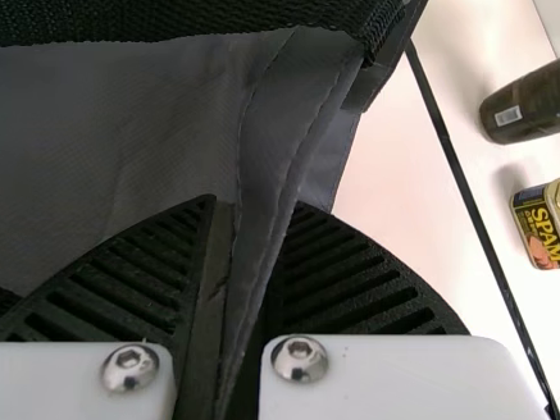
Q1. Quick one: depth of the surface at (403, 150), in mm? Answer in a sentence.
A1. The estimated depth of the surface at (403, 150) from the camera is 512 millimetres.

Q2. Distance of the surface at (349, 181) from the lens, in mm? Answer in a sentence.
A2. The z-distance from the camera to the surface at (349, 181) is 467 millimetres.

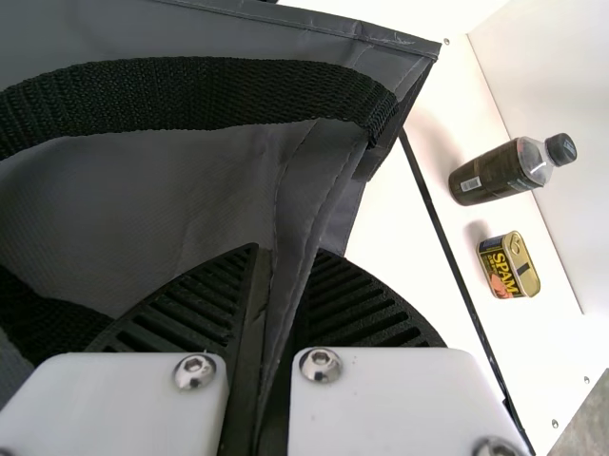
Q3. Quick one: depth of the surface at (454, 94), in mm? Answer in a sentence.
A3. The estimated depth of the surface at (454, 94) from the camera is 663 millimetres.

Q4. Distance of the surface at (534, 438) from the lens, in mm? Answer in a sentence.
A4. The z-distance from the camera to the surface at (534, 438) is 548 millimetres.

